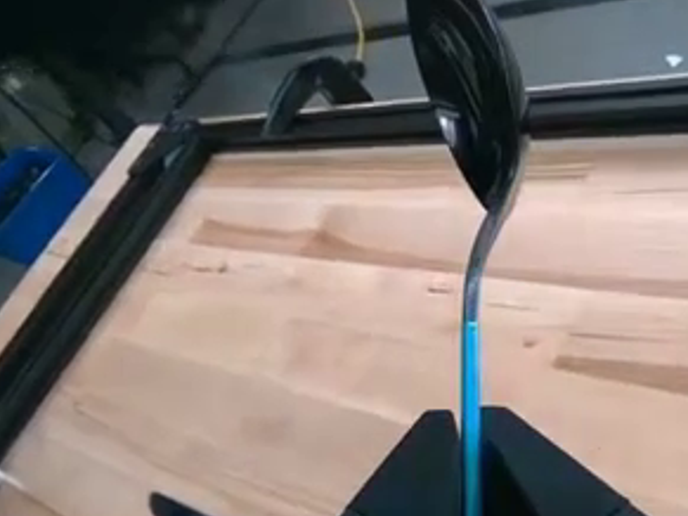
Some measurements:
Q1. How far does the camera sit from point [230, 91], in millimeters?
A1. 3059mm, roughly.

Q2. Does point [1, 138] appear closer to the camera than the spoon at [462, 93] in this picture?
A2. nope

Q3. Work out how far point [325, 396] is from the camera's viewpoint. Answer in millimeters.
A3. I'd estimate 414mm.

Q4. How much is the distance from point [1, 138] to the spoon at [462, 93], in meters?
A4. Roughly 3.513m.

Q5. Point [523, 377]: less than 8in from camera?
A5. nope

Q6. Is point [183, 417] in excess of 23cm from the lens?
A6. yep

